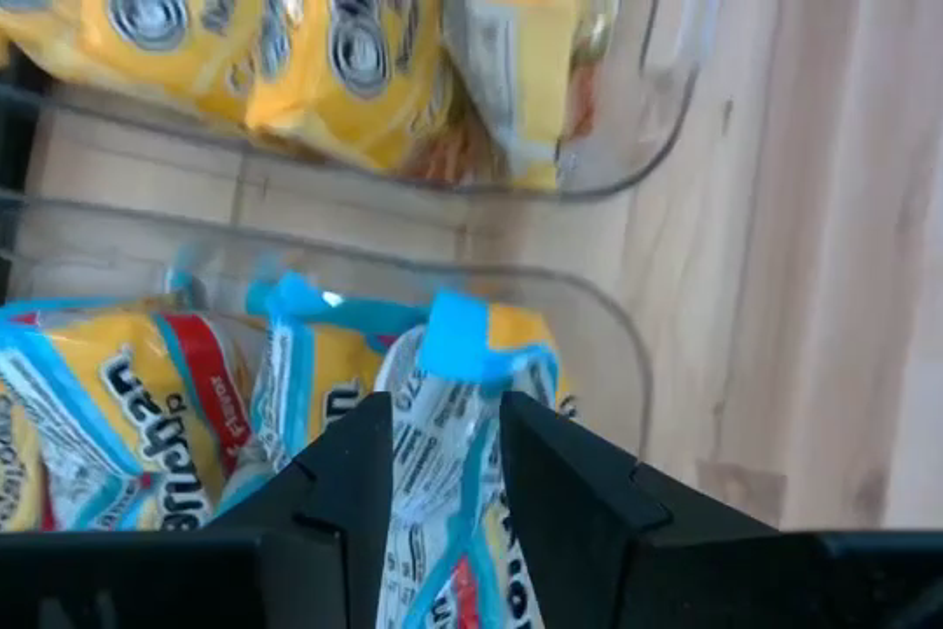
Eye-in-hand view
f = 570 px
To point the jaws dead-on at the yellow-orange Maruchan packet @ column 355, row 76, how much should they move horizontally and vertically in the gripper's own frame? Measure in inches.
The alignment correction needed for the yellow-orange Maruchan packet @ column 355, row 76 in the gripper's frame is 0.8 inches to the left and 2.6 inches up.
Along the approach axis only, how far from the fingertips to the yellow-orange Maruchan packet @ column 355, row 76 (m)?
Roughly 0.078 meters.
